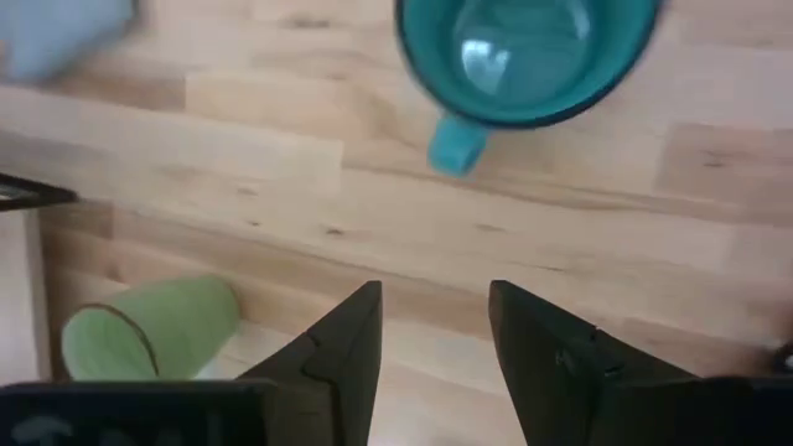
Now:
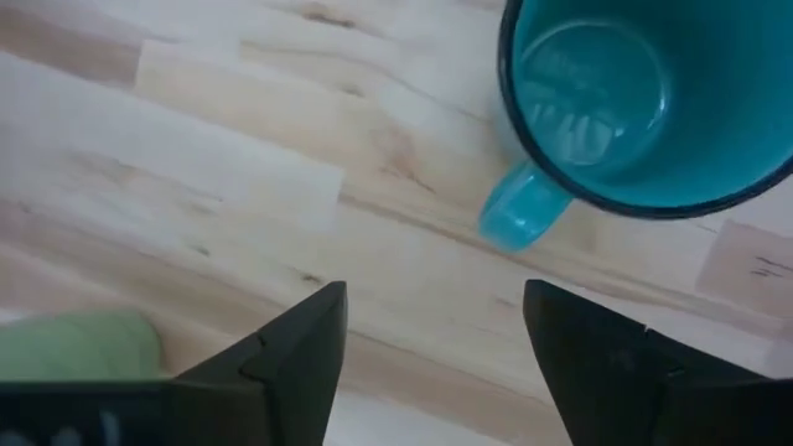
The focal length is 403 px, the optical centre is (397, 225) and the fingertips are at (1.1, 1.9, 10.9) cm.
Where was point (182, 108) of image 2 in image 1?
[220, 117]
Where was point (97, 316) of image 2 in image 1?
[190, 283]
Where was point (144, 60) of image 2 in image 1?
[188, 87]
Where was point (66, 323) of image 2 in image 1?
[171, 286]
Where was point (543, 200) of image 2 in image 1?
[465, 136]
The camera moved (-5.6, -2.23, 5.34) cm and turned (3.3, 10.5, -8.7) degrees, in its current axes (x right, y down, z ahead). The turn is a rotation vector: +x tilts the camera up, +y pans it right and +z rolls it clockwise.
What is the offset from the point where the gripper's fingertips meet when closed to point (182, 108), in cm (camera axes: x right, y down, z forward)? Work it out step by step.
Same point in image 1: (220, 117)
Lens distortion: small
Without the rotation = (220, 117) rotated by (-3.3, -10.5, 8.7) degrees = (146, 99)
Parallax in x = 146 - 182 = -36 px
Pixels from centre = 146 - 397 = -251 px
Depth = (focal length * move right - pixels from centre * move ahead) / parallax = (403 * (-5.6) - (-251) * 5.34) / (-36) = (-2256.8 - (-1340.34)) / (-36) = -916.46 / (-36) = 25.5 cm
Right of the camera ≈ -13.7 cm
Down from the camera ≈ -7.5 cm
Offset = (right, down, depth) - fingertips = (-13.7, -7.5, 25.5) - (1.1, 1.9, 10.9) = (-14.8, -9.4, 14.6) cm
Would closing now pinch that exact spot? no
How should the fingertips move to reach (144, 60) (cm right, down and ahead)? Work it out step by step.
Same point in image 1: (188, 87)
Lens distortion: small
Without the rotation = (188, 87) rotated by (-3.3, -10.5, 8.7) degrees = (115, 59)
Parallax in x = 115 - 144 = -29 px
Pixels from centre = 115 - 397 = -282 px
Depth = (focal length * move right - pixels from centre * move ahead) / parallax = (403 * (-5.6) - (-282) * 5.34) / (-29) = (-2256.8 - (-1505.88)) / (-29) = -750.92 / (-29) = 25.9 cm
Right of the camera ≈ -16.5 cm
Down from the camera ≈ -10.8 cm
Offset = (right, down, depth) - fingertips = (-16.5, -10.8, 25.9) - (1.1, 1.9, 10.9) = (-17.6, -12.7, 15.0) cm
Would closing now pinch that exact spot? no
